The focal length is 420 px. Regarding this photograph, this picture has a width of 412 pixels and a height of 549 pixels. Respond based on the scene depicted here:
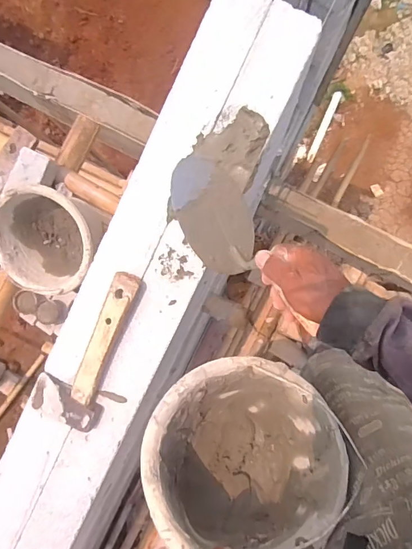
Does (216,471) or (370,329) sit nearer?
(370,329)

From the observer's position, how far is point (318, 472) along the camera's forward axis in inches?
20.96

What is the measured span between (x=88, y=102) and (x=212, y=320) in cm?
111.9

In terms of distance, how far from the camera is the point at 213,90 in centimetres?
57.2

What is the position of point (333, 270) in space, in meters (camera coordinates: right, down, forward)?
(0.129, -0.004, 0.422)

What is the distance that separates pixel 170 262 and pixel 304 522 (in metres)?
0.374

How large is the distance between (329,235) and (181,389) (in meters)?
1.346

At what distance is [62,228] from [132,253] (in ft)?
1.842

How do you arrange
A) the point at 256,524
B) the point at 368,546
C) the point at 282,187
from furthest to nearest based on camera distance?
the point at 282,187 > the point at 256,524 > the point at 368,546

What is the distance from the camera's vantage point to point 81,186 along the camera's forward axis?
1.109 meters

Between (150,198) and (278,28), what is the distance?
0.918 feet

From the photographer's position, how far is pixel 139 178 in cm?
58.9

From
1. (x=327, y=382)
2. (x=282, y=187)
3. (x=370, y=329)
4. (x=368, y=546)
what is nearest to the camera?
(x=370, y=329)

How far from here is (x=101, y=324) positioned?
1.911ft

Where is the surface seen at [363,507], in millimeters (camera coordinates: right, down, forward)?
(190, 281, 491)

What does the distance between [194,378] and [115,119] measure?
1.519m

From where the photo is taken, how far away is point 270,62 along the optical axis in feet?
1.854

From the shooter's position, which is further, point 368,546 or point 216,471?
point 216,471

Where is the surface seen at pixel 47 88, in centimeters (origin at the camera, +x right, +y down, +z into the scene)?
(-64.5, -75.8, 176.6)

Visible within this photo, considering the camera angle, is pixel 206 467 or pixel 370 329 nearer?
pixel 370 329

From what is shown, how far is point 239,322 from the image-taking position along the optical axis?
4.021ft

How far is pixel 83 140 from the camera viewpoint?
1.167m

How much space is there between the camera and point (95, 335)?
58.9 centimetres
